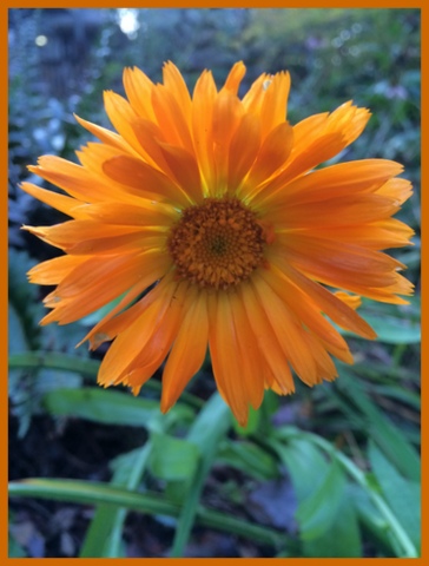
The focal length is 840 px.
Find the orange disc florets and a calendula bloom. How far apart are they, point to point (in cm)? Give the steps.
Orange disc florets: at (217, 243), depth ~ 17.5 cm
Calendula bloom: at (220, 236), depth ~ 17.4 cm
Difference across the image ~ 0.2 cm
Depth difference = 17.5 - 17.4 = 0.1 cm
Straight-line distance = sqrt(difference across the image**2 + depth difference**2) = sqrt(0.2**2 + 0.1**2) = 0.2 cm
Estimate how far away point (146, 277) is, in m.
0.176
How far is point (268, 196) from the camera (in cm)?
16.8
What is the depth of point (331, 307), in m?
0.163
